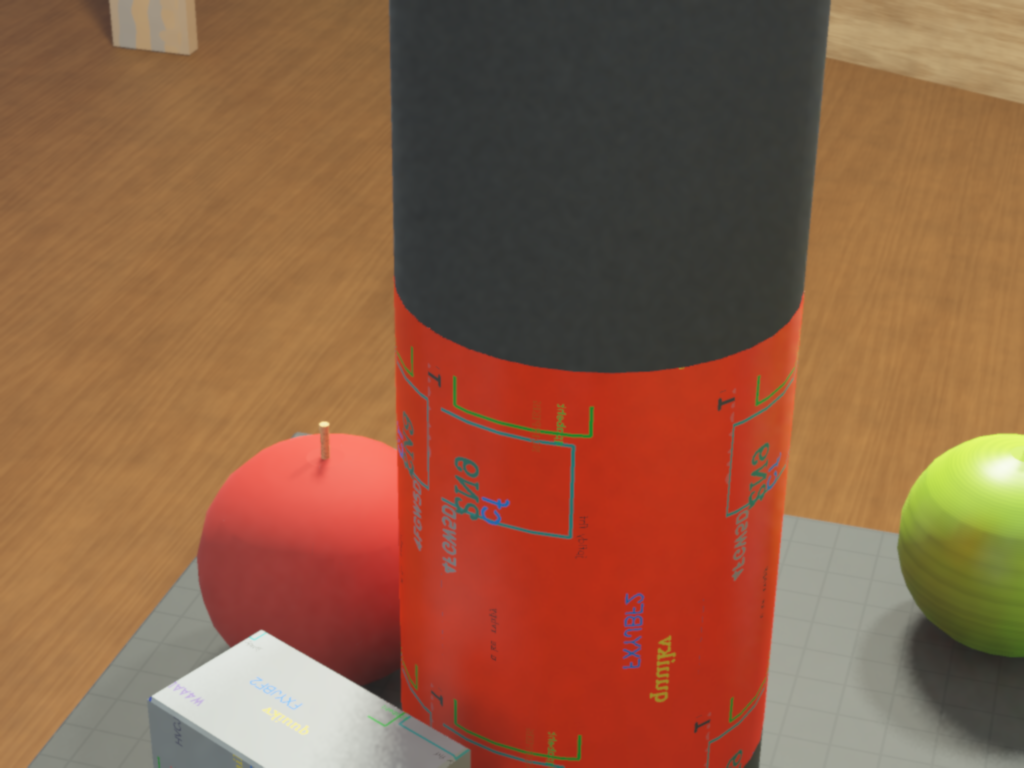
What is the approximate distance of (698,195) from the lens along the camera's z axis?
368mm

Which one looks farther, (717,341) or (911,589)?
(911,589)

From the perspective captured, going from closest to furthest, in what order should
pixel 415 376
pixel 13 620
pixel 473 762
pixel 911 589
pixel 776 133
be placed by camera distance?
pixel 776 133 → pixel 415 376 → pixel 473 762 → pixel 911 589 → pixel 13 620

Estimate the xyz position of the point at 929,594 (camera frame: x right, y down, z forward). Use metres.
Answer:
(0.117, 0.059, 0.546)

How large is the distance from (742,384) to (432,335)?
0.064m

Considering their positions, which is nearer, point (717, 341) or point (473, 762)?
point (717, 341)

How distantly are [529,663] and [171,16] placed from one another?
290.7 cm

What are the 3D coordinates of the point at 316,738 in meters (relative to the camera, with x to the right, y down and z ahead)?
(-0.042, 0.076, 0.418)

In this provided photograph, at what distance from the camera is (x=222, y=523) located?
0.520 m

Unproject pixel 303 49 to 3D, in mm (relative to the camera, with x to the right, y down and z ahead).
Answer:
(-348, -558, 3260)

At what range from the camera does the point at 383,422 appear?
7.140 ft

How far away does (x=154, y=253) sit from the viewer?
255.5 centimetres

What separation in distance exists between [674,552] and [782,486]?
3.7 cm

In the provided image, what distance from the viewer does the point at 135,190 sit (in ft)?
8.973

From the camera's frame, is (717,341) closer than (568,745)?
Yes

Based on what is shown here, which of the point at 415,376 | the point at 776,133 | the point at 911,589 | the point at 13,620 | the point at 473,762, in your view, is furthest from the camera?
the point at 13,620

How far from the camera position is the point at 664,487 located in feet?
1.307

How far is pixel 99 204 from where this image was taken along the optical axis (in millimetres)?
2691

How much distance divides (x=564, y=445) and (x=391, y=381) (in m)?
1.873

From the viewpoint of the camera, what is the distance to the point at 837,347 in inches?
92.39

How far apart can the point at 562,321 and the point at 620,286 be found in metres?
0.014

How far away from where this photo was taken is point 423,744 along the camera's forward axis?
417mm

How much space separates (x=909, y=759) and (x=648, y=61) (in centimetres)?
24.5
